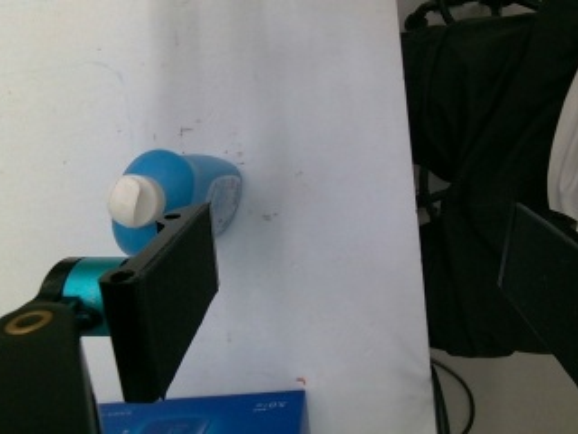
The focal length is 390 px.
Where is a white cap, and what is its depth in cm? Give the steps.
Location: (138, 198)
Edge pixels: (136, 176), (136, 226)
Size in pixels = 226 - 176 = 50 px
Actual size: about 3.1 cm
Distance from the camera = focal length * actual size / size in pixels = 390 * 3.1 / 50 = 24.2 cm
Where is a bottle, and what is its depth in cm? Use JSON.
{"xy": [168, 181], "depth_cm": 25.9}
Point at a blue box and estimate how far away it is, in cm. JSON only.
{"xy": [259, 413], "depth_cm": 40.2}
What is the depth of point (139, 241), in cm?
26.4
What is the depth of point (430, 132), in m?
0.492
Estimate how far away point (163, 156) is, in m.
0.271
